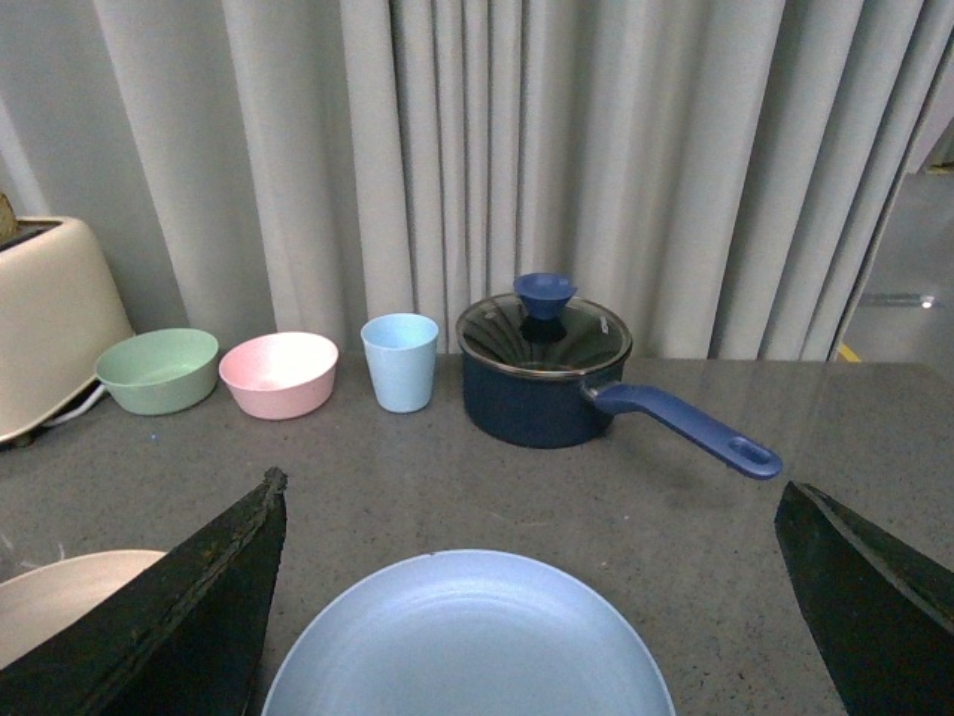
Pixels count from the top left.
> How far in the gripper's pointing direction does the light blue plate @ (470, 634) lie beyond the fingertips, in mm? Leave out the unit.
166
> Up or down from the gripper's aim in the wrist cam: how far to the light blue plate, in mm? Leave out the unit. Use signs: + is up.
-270
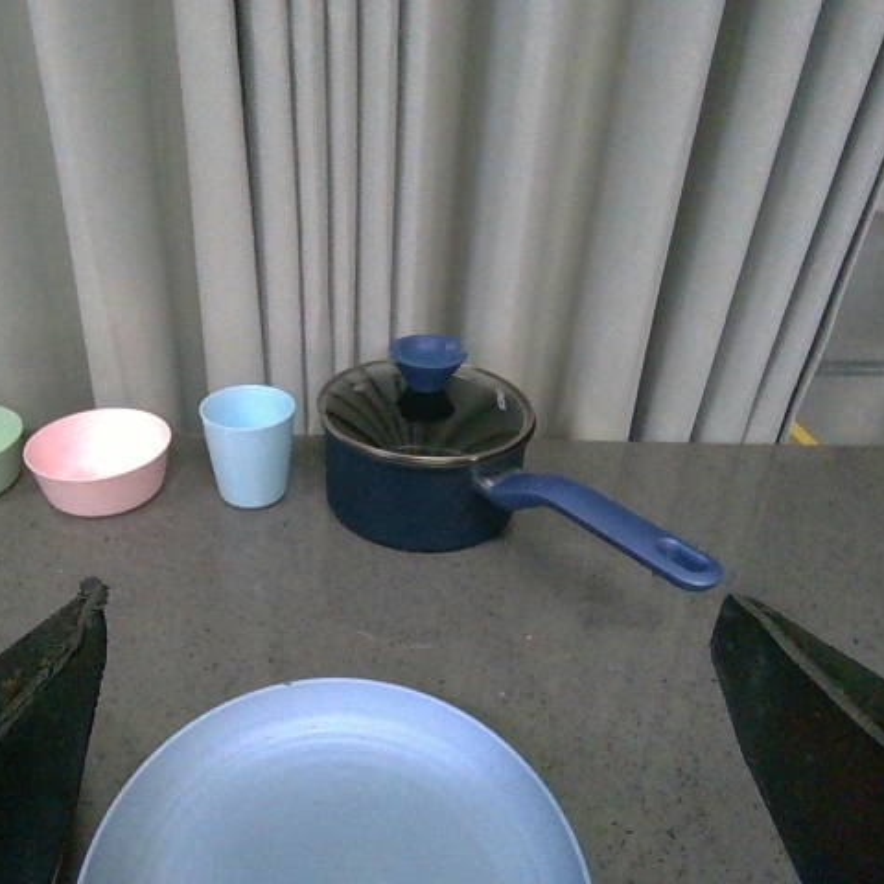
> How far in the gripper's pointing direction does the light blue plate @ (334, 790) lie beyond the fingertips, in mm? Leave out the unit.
162
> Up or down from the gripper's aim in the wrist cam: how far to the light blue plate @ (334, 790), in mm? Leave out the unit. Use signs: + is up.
-270
